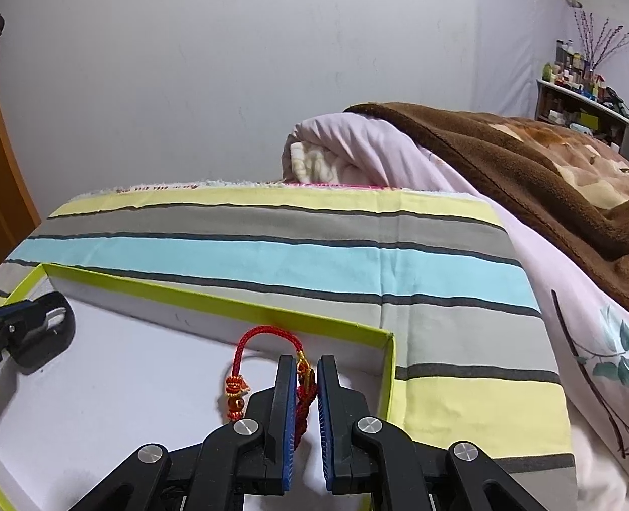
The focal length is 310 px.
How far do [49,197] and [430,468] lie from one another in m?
1.479

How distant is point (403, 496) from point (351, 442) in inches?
0.99

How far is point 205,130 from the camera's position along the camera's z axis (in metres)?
1.075

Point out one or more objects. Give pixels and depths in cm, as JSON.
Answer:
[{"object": "brown blanket", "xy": [558, 177], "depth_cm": 36.7}]

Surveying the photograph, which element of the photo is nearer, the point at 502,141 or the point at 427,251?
the point at 427,251

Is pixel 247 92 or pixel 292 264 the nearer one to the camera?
pixel 292 264

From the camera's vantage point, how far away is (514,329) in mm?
157

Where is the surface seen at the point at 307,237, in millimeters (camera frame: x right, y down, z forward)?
(-5, -14, 238)

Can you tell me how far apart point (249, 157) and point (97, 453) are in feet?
3.994

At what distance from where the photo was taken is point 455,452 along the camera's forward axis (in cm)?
5.9

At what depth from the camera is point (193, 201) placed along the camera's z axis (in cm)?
30.1

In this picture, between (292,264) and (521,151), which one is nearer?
(292,264)

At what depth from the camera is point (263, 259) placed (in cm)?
22.1

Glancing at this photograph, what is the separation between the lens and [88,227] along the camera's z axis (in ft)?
0.943

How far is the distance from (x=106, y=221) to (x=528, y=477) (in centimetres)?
41.5

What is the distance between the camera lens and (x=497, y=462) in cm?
9.7

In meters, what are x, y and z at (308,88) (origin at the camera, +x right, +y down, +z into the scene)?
(-0.019, -0.667, 1.110)

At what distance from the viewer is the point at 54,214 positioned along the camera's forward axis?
340mm
